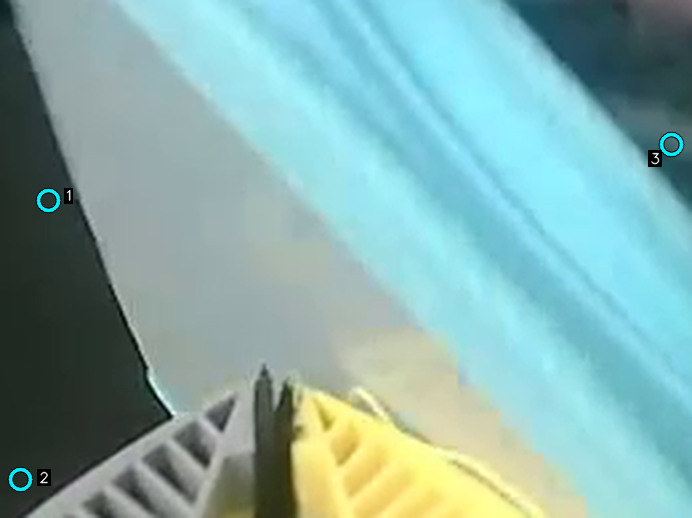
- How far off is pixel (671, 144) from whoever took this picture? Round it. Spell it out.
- ten centimetres
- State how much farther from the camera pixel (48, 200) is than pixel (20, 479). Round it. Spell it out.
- eight centimetres
